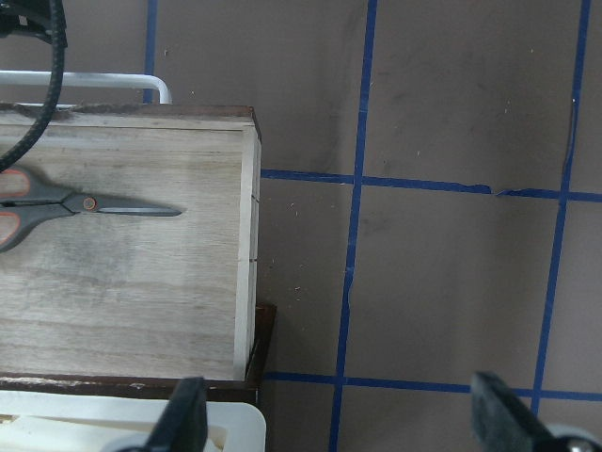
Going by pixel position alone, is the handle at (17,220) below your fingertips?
No.
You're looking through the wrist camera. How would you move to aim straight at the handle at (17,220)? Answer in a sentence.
To point right at the handle at (17,220), I need to shift 0.267 m left and 0.040 m up.
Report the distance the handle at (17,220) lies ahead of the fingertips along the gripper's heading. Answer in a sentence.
Along the gripper's pointing direction, the handle at (17,220) lies ahead of the fingertips by 0.229 m.
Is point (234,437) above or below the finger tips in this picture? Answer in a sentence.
In the picture, point (234,437) is below the finger tips.
